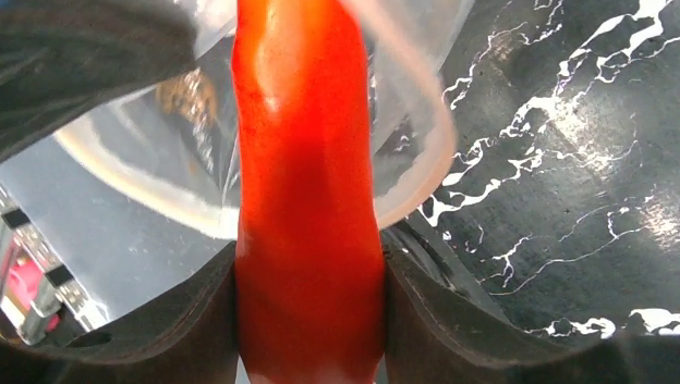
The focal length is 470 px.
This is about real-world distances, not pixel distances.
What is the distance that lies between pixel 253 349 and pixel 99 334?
0.048 metres

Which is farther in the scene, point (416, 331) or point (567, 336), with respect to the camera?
point (567, 336)

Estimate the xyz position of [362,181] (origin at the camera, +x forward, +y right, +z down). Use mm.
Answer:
(105, 5, -2)

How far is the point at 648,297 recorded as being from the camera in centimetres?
27.7

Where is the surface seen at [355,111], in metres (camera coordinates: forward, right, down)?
(0.099, 0.003, -0.017)

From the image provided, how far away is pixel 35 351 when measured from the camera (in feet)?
0.135

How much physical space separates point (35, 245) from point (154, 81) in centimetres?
71.3

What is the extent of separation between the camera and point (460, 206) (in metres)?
0.315

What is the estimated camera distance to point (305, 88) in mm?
94

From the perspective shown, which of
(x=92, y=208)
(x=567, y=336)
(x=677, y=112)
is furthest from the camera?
(x=92, y=208)

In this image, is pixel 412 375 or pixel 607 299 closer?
pixel 412 375

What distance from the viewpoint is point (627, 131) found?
0.250m

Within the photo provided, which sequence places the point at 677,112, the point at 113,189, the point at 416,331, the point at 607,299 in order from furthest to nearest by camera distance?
the point at 113,189 → the point at 607,299 → the point at 677,112 → the point at 416,331

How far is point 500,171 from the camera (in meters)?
0.292

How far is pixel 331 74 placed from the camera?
94mm

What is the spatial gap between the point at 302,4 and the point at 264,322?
7.1 cm

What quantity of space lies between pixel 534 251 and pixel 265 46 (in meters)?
0.258

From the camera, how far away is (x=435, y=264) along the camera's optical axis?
13.26 inches

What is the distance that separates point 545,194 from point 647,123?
64 mm

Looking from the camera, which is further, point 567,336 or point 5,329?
point 5,329

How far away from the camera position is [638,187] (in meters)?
0.258

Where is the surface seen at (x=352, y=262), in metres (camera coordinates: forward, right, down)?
(0.108, 0.003, 0.016)

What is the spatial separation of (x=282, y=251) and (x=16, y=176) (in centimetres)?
70.6
